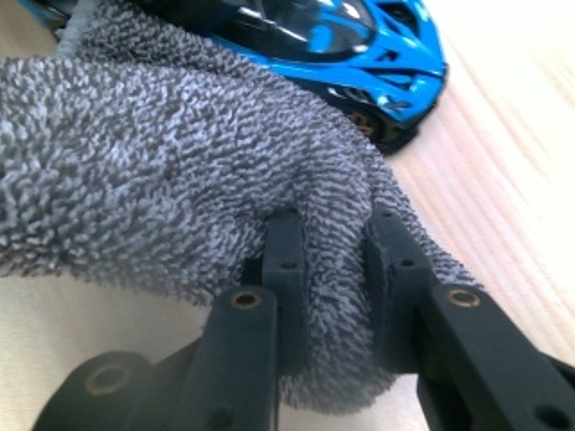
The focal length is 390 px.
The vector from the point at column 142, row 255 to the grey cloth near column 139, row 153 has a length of 2.1 cm.
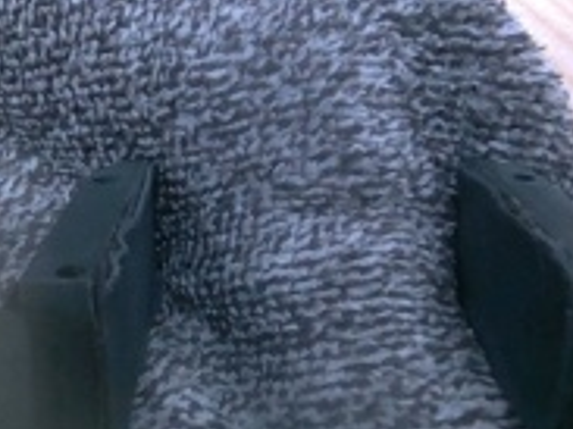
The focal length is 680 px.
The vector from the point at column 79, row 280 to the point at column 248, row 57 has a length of 4.8 cm.
